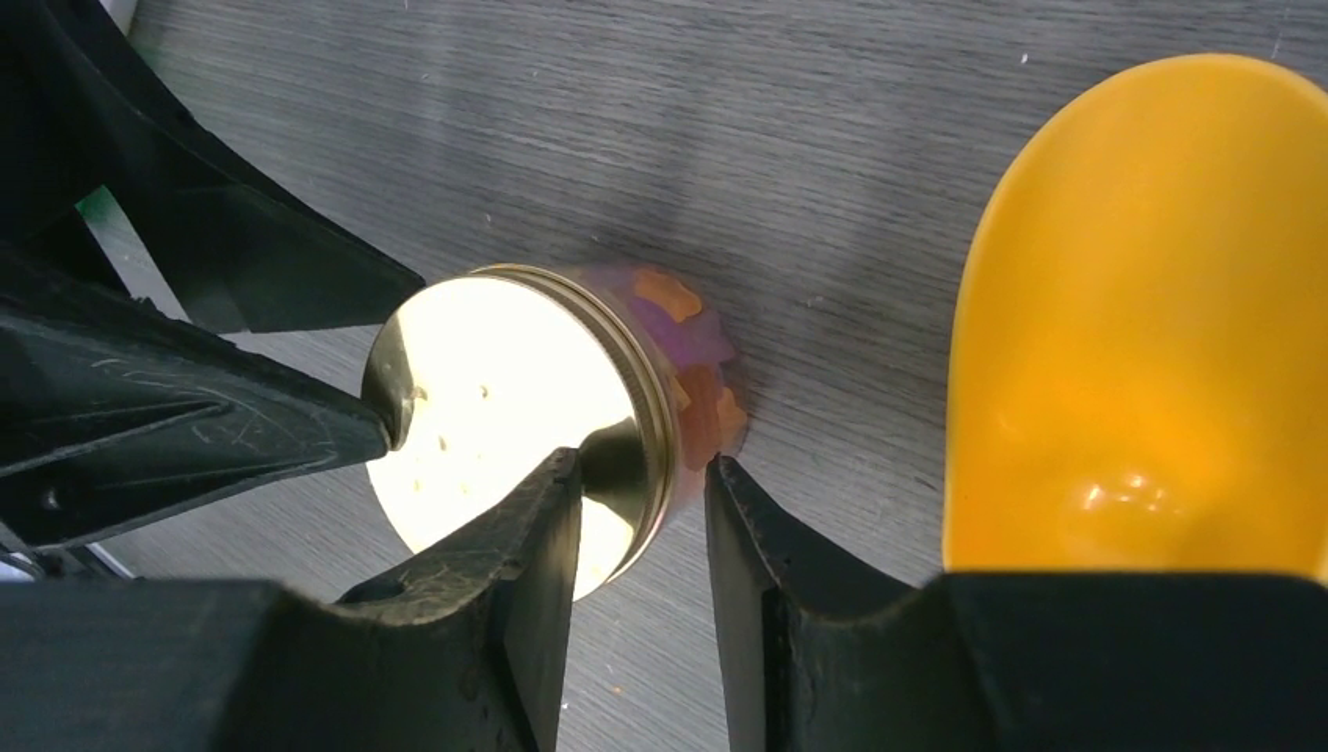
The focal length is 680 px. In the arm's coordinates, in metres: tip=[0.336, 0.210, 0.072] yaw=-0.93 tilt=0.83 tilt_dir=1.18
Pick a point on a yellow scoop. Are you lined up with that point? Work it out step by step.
Yellow scoop: pixel (1136, 431)
Where the gripper would land if lowered vertically: (642, 466)
Gap right in the picture ≈ 0.094 m
Gap up in the picture ≈ 0.011 m
Picture right, in the arm's axes = (cos(yaw), sin(yaw)) = (cos(-0.93), sin(-0.93)) = (0.598, -0.802)
Picture up, in the arm's axes = (-sin(yaw), cos(yaw)) = (0.802, 0.598)
Move = gap right × picture right + gap up × picture up = 0.094 × (0.598, -0.802) + 0.011 × (0.802, 0.598) = (0.065, -0.069) m
New position = tip + move = (0.336, 0.210) + (0.065, -0.069) = (0.401, 0.141) m
Distance to move = √(0.065² + (-0.069)²) = 0.095 m
Lined up (within 0.02 m)? 0.095 ≥ 0.02, so no
